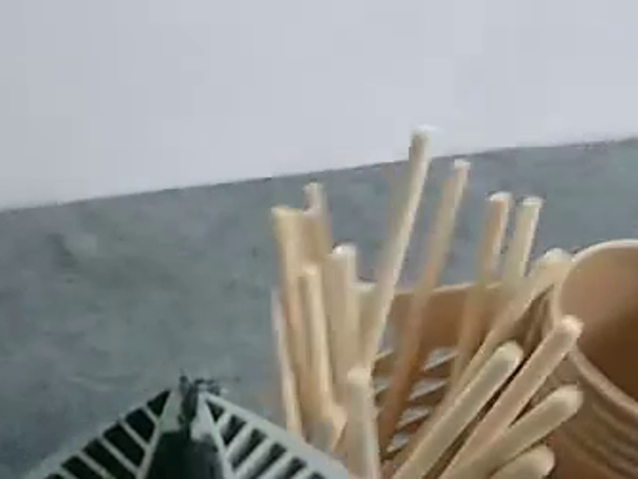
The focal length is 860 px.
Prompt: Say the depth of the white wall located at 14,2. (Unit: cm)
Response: 41.0 centimetres

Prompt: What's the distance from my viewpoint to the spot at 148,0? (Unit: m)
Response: 0.443 metres

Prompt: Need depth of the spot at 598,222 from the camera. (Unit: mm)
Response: 591 millimetres

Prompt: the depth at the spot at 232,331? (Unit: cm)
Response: 44.9 centimetres

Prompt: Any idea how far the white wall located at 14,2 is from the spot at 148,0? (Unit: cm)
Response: 6.8 centimetres

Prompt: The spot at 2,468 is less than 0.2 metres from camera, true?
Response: no

